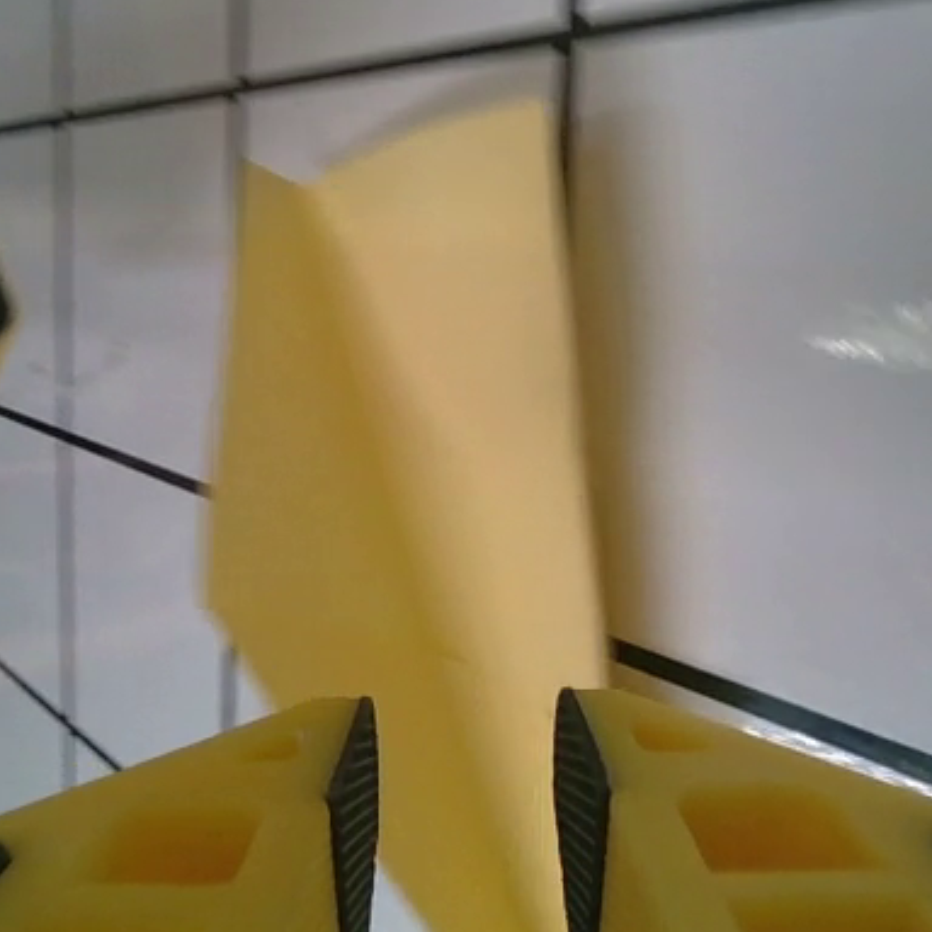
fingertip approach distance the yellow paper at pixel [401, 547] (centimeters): 8.3
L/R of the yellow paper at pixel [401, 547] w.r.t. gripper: left
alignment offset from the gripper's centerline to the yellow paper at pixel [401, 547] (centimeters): left by 1.1 / down by 3.7
